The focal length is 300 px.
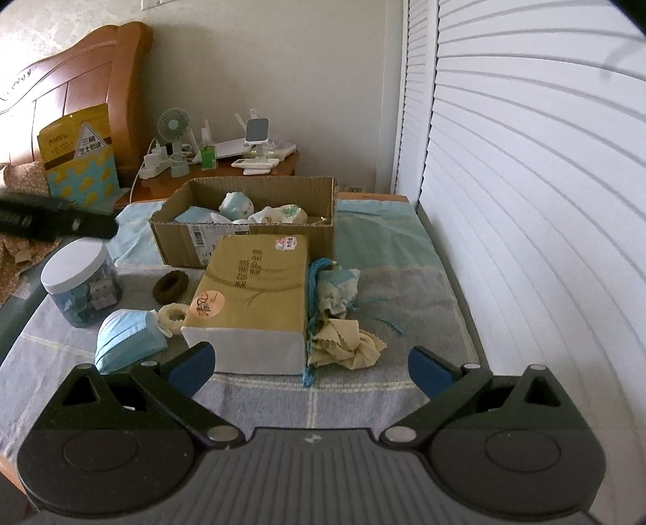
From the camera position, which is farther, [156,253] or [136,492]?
[156,253]

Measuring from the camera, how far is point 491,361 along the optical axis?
246 millimetres

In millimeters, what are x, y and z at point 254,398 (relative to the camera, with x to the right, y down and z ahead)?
(-48, 98, 229)

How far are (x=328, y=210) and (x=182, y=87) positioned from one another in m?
0.850

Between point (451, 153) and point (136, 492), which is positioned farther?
point (451, 153)

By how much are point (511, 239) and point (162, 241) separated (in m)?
0.380

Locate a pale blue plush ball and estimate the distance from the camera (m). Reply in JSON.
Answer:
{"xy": [236, 204], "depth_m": 0.397}

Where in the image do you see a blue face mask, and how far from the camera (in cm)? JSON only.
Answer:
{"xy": [129, 337], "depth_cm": 23.3}

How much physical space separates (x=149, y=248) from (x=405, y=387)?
0.392m

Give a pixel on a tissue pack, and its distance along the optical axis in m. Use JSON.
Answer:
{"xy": [254, 299], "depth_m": 0.232}

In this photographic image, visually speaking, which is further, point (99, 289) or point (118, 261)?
point (118, 261)

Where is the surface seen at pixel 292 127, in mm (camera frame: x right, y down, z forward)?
(-71, -511, 928)

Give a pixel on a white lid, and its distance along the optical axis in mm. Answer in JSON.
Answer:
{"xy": [72, 264], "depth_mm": 264}

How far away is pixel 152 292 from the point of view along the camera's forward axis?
12.31 inches

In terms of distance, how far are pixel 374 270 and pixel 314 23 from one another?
87.1 cm

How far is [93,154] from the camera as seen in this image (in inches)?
27.06

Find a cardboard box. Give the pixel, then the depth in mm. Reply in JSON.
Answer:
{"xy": [259, 236], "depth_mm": 303}

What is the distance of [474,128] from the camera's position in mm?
284

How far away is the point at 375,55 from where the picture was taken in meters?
0.748

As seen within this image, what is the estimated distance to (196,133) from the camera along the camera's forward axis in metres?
0.939

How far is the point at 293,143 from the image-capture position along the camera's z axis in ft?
2.979

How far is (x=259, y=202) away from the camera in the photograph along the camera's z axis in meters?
0.435
